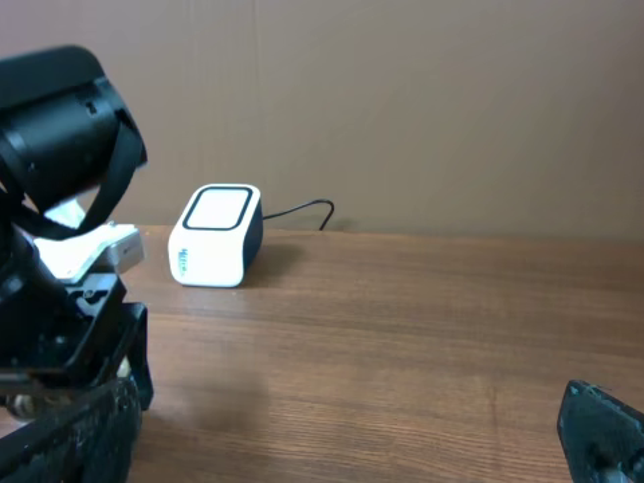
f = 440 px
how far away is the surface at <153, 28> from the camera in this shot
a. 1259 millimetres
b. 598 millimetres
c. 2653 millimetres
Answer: b
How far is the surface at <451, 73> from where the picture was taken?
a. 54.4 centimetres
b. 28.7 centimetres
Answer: a
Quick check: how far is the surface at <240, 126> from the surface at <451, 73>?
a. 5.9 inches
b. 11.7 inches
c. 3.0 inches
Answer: b
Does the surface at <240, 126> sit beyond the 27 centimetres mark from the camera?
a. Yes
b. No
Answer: a
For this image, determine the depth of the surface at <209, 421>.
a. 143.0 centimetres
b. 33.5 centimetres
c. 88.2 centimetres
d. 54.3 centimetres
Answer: b
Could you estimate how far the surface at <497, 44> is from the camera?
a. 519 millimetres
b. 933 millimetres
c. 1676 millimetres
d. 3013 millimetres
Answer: a
